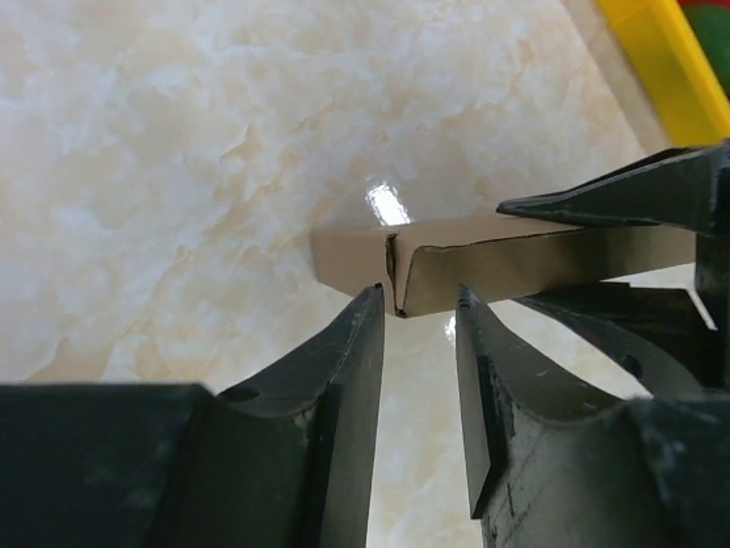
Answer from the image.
A crop window starts centred on the image; to move it farther from the cardboard at x=508, y=258, should it slide left or right?
left
For someone facing the lens head-on, which arm, left or right, could reach the yellow tray at x=637, y=1 without crossing their body?
left
